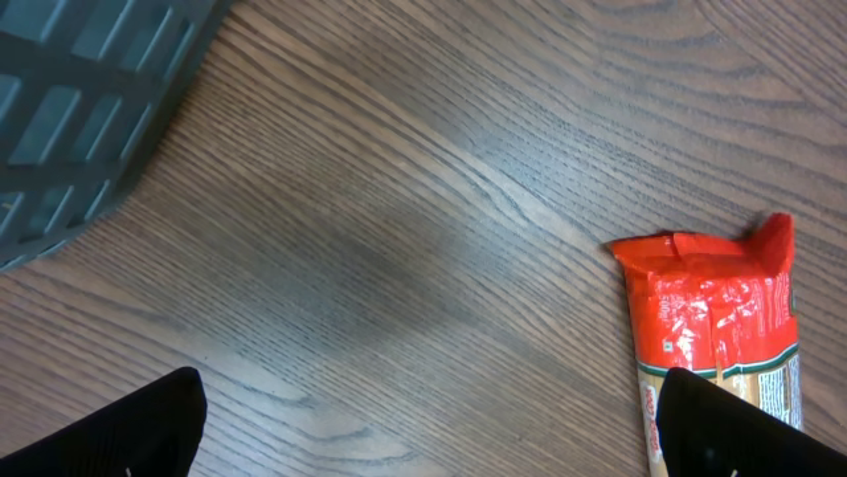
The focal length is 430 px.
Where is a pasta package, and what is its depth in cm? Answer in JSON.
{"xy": [712, 318], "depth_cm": 22.5}
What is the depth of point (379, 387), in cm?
24.4
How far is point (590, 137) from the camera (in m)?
0.230
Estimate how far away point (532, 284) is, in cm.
24.0
